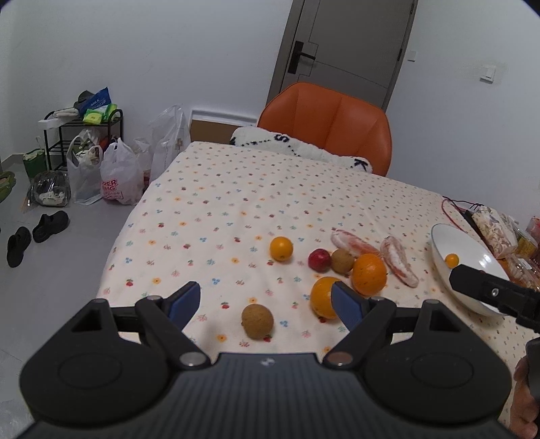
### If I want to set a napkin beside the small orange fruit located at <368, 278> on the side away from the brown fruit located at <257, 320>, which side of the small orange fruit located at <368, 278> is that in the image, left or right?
right

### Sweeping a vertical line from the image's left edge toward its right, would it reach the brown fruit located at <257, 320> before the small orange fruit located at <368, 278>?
yes

